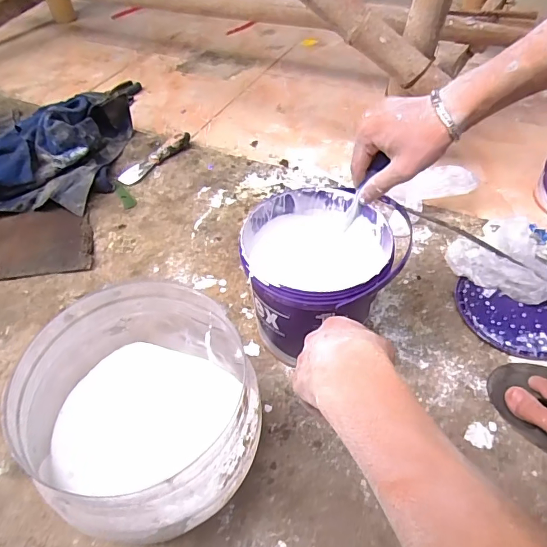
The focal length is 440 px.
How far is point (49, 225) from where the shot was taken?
0.842 meters

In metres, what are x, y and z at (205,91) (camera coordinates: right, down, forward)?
(-0.192, -0.515, 1.230)

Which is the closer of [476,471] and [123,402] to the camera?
[476,471]

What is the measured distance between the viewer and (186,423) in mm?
532

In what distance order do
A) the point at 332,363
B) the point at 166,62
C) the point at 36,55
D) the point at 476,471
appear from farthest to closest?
the point at 36,55 → the point at 166,62 → the point at 332,363 → the point at 476,471

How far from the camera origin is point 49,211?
86.6 centimetres

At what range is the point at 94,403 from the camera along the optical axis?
550 millimetres

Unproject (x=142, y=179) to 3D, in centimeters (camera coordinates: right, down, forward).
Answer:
(-28.3, -20.3, 94.1)

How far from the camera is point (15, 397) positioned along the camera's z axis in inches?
16.12

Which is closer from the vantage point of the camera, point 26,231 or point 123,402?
point 123,402

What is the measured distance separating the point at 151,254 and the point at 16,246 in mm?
263

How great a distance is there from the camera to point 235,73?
1299mm

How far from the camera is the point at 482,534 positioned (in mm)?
195

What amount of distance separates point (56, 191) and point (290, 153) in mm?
509

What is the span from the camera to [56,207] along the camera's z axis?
86.7cm

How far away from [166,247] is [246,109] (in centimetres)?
53.3

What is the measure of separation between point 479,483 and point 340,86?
1.175 meters

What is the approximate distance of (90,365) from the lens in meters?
0.575

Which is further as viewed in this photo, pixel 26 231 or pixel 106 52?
pixel 106 52

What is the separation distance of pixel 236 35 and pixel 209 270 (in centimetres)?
107.4

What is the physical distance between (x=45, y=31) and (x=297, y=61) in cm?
101.8

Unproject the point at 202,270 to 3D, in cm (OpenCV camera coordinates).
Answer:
(-12.3, -0.4, 75.7)

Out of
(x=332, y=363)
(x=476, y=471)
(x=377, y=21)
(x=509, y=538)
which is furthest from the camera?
(x=377, y=21)
